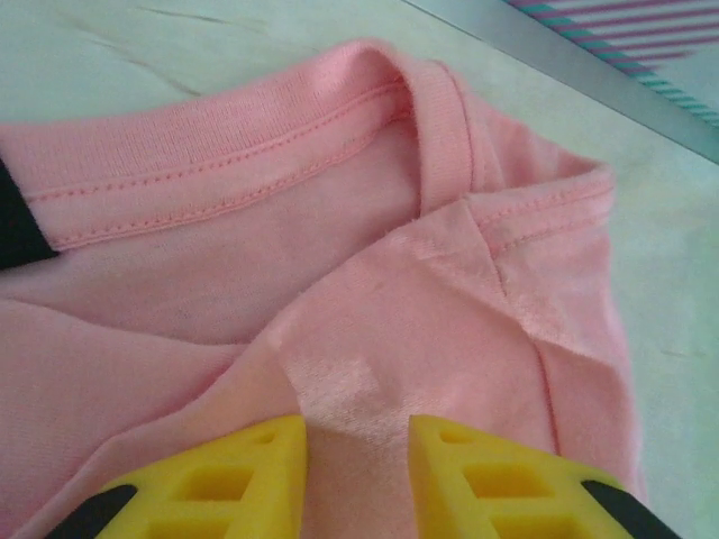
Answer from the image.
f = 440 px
**Question:** Estimate depth: point (666, 326).
**Answer:** 18 centimetres

**Question:** Camera-to-salmon-pink t-shirt near (371, 314) range?
**Answer:** 10 centimetres

**Question:** Find the real distance, not the image one, between the ribbed collar near (225, 157) and point (680, 282).
**Answer:** 19 centimetres

**Question:** What's farther from the viewpoint: the ribbed collar near (225, 157) or point (504, 304)?
**Answer:** Point (504, 304)

**Question:** What depth does the camera see point (680, 282) at?
**Answer:** 18 centimetres

**Question:** In this picture, how far from the camera is point (235, 469)?
**Answer:** 7 centimetres

**Question:** From this vantage point, how far off is point (180, 471)?
**Answer:** 7 centimetres

